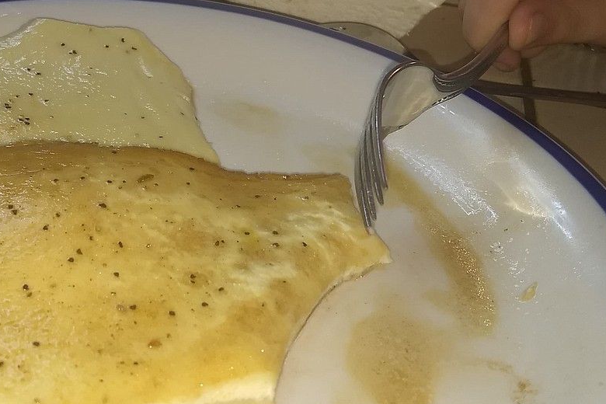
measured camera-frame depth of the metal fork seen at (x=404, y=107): 0.386 m
